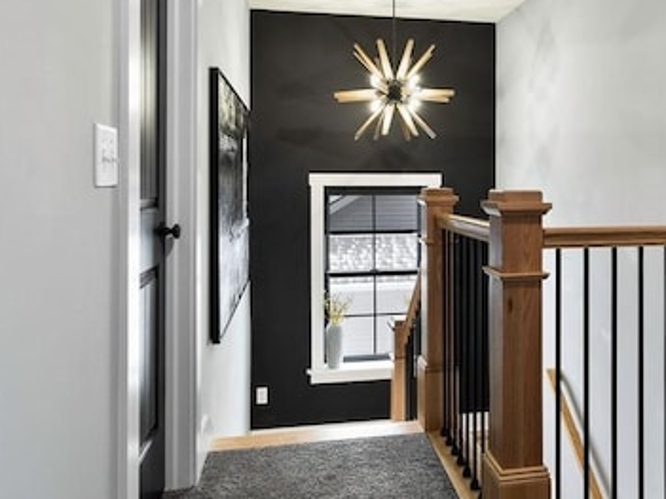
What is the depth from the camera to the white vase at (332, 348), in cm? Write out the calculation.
Edges: (333, 323), (334, 369)
Actual size parallel to the image plane ≈ 38.8 cm
Size in the image = √((334 − 333)² + (369 − 323)²) = 46 px
Focal length ≈ 640 px
Depth = focal length × actual size ÷ size in the image = 640 × 38.8 ÷ 46 = 539.8 cm
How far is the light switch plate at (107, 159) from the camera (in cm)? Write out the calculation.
Edges: (106, 124), (106, 187)
Actual size parallel to the image plane ≈ 12.7 cm
Size in the image = 187 − 124 = 63 px
Depth = focal length × actual size ÷ size in the image = 640 × 12.7 ÷ 63 = 129.0 cm
